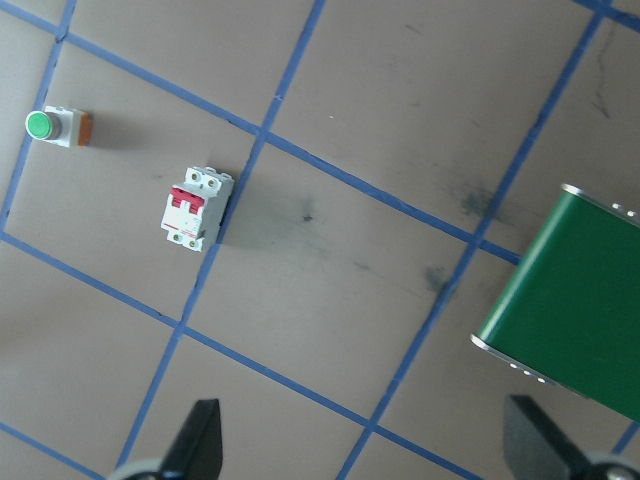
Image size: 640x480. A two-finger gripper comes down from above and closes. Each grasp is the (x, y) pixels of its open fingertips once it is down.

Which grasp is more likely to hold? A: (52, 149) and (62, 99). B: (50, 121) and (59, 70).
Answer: A

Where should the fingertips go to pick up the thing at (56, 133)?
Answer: [[54, 90], [70, 161]]

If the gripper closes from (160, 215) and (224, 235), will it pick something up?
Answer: Yes

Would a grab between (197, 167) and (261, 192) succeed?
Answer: No

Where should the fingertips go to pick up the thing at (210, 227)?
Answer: [[187, 249], [211, 168]]

